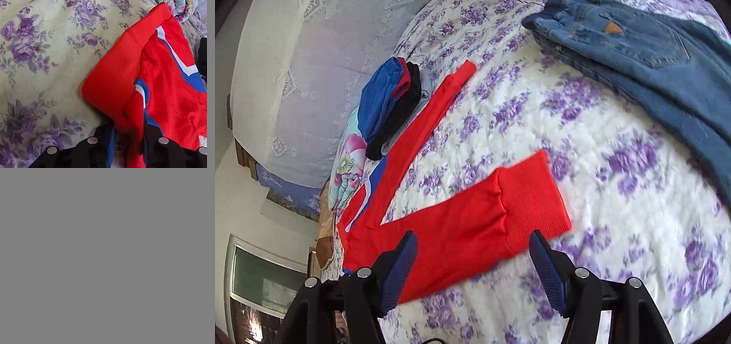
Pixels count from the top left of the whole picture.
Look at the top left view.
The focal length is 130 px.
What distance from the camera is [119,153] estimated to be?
0.112 metres

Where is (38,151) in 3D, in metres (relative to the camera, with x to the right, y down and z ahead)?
(-0.050, 0.048, 0.079)

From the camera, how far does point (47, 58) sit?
104mm

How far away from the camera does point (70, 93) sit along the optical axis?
4.26 inches

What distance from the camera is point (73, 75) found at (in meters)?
0.115

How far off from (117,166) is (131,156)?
0.020m

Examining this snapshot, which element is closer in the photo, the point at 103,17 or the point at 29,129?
the point at 29,129

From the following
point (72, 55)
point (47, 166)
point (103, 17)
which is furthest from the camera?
point (103, 17)

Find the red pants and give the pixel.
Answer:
(163,80)

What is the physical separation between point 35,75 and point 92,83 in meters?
0.047

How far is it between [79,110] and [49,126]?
3.0cm

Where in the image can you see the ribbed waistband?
(116, 75)

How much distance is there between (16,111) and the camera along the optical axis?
0.253 ft

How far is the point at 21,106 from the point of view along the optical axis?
0.081 meters

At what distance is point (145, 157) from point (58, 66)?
3.77 inches

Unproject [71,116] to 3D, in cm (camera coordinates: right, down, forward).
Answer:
(-2.6, 2.6, 10.2)

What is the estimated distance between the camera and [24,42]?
0.093m

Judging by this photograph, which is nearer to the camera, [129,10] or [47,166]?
[47,166]

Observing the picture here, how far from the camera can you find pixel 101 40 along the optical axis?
0.150 metres
